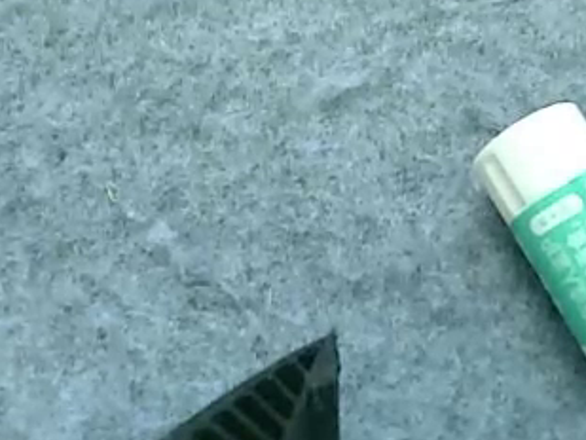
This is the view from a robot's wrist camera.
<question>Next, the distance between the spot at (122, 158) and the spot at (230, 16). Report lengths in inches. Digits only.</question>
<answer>1.4</answer>
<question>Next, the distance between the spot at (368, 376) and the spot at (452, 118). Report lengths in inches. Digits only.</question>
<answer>1.9</answer>
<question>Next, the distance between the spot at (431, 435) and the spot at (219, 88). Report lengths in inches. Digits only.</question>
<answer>3.0</answer>
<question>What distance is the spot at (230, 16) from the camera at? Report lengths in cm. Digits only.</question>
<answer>17.2</answer>
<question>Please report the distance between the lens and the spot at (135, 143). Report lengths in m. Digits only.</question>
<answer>0.172</answer>
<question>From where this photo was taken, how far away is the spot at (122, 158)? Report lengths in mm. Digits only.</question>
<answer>172</answer>
